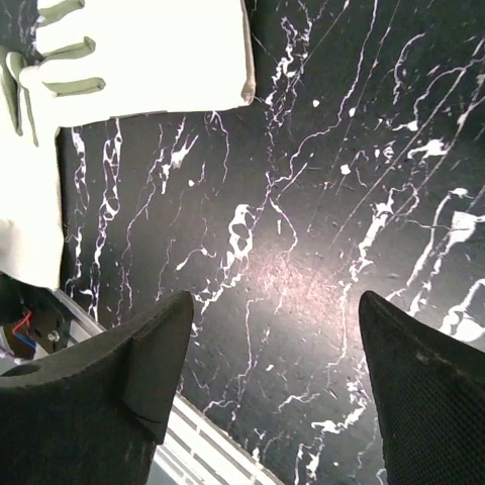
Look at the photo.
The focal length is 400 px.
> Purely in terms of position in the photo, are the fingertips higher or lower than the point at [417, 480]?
The fingertips are higher in the photo.
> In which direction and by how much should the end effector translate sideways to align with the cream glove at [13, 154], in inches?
The lateral shift required before the jaws line up with the cream glove at [13, 154] is 11.9 in to the left.
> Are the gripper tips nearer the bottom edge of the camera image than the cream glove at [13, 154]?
Yes.
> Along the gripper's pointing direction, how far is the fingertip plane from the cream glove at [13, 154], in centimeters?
In the gripper's forward direction, the gap from the tips to the cream glove at [13, 154] measures 28.5 cm.
